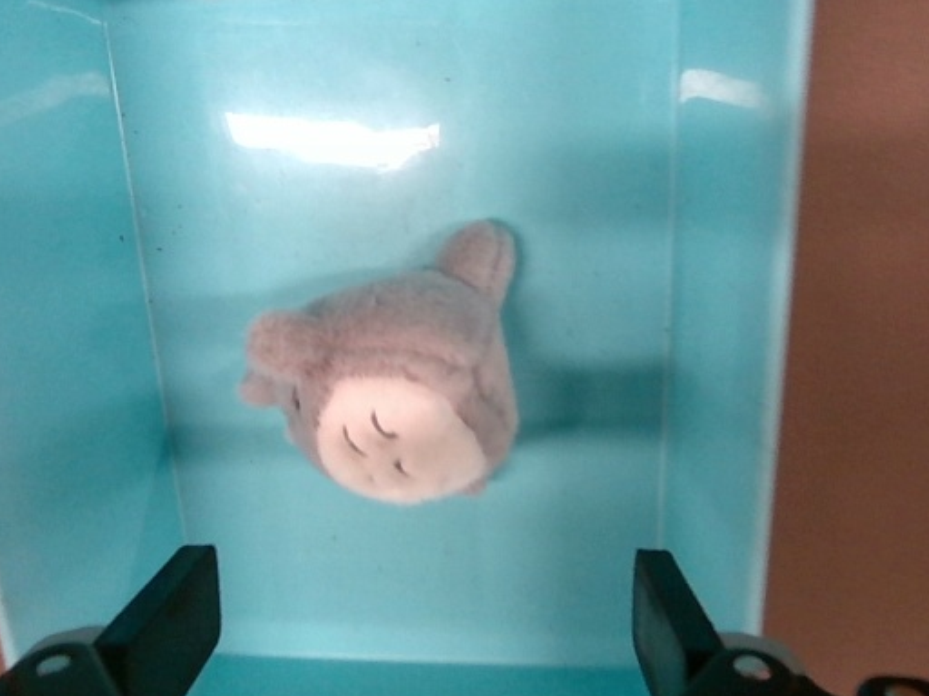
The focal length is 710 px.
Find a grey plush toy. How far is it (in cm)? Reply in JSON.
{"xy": [392, 388], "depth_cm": 21.3}
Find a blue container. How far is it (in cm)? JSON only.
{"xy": [29, 241], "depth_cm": 23.5}
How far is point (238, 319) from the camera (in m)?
0.297
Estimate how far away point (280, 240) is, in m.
0.287
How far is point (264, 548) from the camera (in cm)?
32.6
